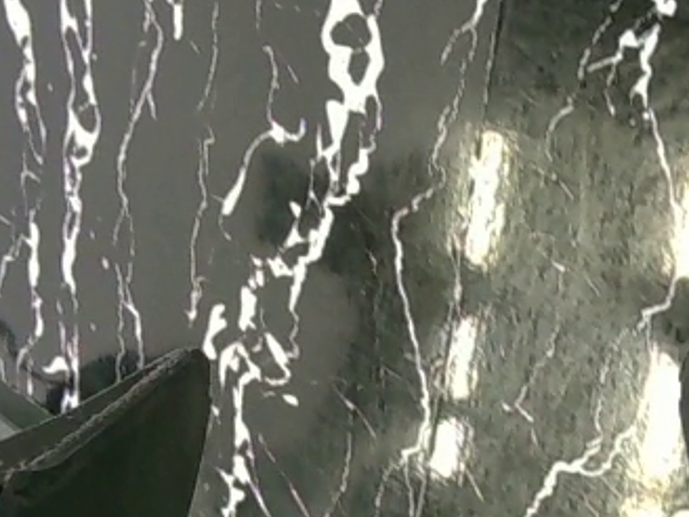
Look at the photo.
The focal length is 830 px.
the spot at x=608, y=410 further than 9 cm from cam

yes

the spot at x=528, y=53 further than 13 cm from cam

yes

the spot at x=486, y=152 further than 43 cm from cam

no

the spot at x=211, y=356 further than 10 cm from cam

yes

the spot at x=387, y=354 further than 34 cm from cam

no

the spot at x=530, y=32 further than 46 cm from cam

no

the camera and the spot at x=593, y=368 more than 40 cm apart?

no

